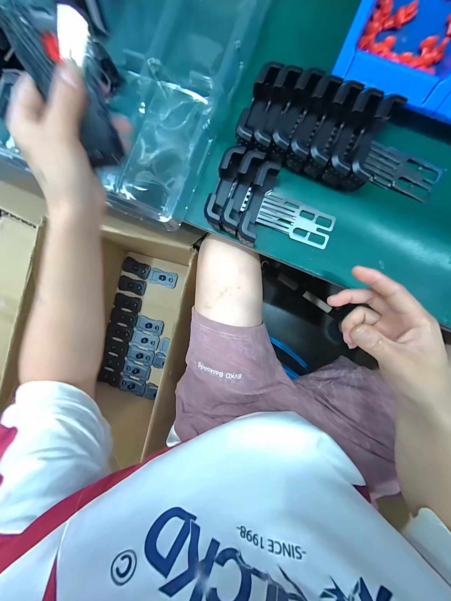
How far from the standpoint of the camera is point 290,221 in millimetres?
281

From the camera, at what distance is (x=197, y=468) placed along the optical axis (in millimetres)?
239

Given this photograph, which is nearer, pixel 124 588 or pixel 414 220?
pixel 124 588

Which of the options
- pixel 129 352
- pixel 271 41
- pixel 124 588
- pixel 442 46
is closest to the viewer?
pixel 124 588

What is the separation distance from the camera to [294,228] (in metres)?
0.283

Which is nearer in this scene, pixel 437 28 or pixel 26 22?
pixel 26 22

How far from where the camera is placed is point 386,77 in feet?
0.774

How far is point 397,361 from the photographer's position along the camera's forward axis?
19.1cm

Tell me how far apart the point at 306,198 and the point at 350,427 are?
1.309 ft

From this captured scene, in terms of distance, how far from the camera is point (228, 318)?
1.122 feet

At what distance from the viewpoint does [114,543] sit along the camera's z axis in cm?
16.6

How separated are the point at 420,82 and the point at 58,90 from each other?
355 mm

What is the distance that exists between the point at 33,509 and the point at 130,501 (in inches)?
2.77

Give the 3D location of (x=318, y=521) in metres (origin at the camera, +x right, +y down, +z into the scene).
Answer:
(0.108, 0.257, 0.250)

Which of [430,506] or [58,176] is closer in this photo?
[58,176]

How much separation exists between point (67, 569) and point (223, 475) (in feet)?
0.491

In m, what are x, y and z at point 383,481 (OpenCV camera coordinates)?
(0.261, 0.298, 0.355)

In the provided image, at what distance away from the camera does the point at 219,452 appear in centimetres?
26.2

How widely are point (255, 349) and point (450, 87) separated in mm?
392

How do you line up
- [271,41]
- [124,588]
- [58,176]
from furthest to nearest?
1. [271,41]
2. [58,176]
3. [124,588]

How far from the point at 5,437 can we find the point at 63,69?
1.140 feet

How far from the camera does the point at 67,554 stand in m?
0.150

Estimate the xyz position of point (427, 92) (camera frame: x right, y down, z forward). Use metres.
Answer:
(0.216, -0.223, 0.231)
